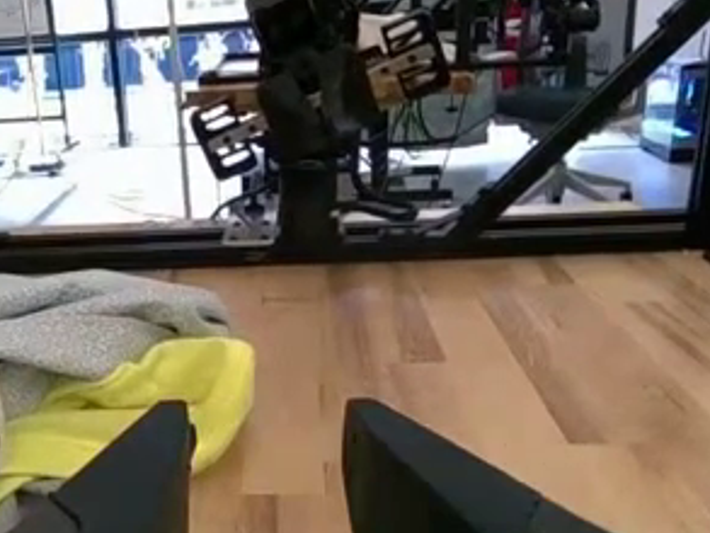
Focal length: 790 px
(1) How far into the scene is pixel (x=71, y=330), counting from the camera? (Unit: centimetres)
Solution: It's 41.3 centimetres away.
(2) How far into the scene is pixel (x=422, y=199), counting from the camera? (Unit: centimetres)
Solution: It's 81.8 centimetres away.
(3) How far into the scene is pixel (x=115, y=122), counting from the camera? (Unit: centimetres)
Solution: It's 376.7 centimetres away.
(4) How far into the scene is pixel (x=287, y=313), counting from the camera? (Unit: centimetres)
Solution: It's 58.2 centimetres away.
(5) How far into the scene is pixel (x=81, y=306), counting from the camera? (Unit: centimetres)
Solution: It's 43.1 centimetres away.
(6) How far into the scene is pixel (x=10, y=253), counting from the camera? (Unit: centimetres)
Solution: It's 76.4 centimetres away.
